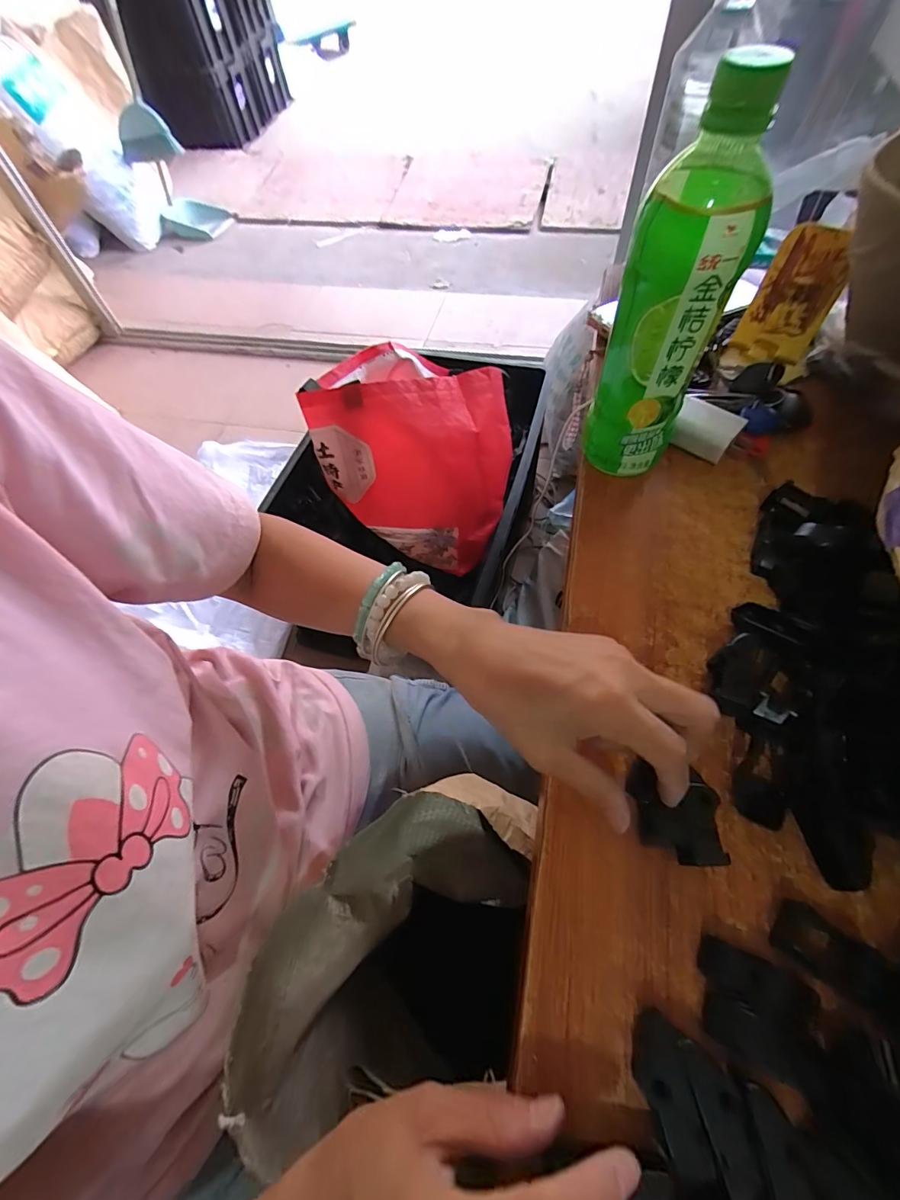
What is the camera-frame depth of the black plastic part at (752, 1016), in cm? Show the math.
Opposite edges: (704, 934), (810, 1097)
Real size across the line of sight ≈ 8.5 cm
Size in pixels = √((810 - 704)² + (1097 - 934)²) = 194 px
Focal length ≈ 450 px
Distance from the camera = focal length · real size / size in pixels = 450 · 8.5 / 194 = 19.7 cm
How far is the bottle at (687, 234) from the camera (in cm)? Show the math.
Opposite edges: (779, 46), (597, 471)
Real size across the line of sight ≈ 28.8 cm
Size in pixels = √((779 - 597)² + (471 - 46)²) = 462 px
Distance from the camera = focal length · real size / size in pixels = 450 · 28.8 / 462 = 28.1 cm
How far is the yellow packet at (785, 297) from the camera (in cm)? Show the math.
Opposite edges: (820, 223), (740, 369)
Real size across the line of sight ≈ 13.8 cm
Size in pixels = √((820 - 740)² + (369 - 223)²) = 166 px
Distance from the camera = focal length · real size / size in pixels = 450 · 13.8 / 166 = 37.4 cm
